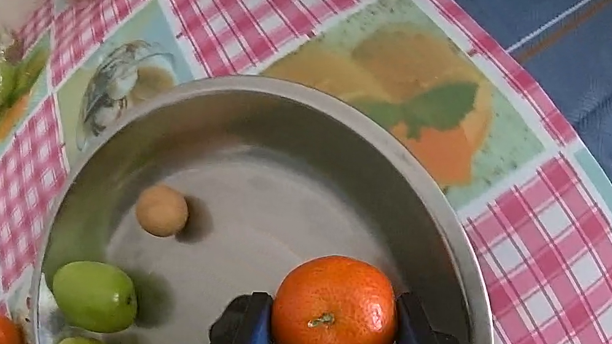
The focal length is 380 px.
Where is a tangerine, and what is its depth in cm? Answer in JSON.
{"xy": [333, 323], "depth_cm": 9.9}
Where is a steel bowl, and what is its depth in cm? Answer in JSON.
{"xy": [286, 176], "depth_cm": 16.5}
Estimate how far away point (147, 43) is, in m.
0.213
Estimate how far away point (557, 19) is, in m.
0.151
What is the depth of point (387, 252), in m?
0.145
